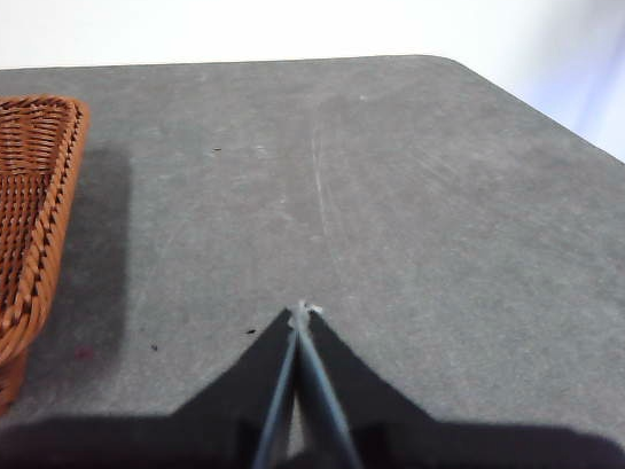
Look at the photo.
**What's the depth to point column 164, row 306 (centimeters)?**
31.4

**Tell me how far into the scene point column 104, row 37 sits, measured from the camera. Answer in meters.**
0.663

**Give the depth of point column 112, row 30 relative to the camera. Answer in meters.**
0.659

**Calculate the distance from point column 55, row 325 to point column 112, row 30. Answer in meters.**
0.493

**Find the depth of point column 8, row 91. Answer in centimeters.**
59.4

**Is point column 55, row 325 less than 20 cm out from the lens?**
No

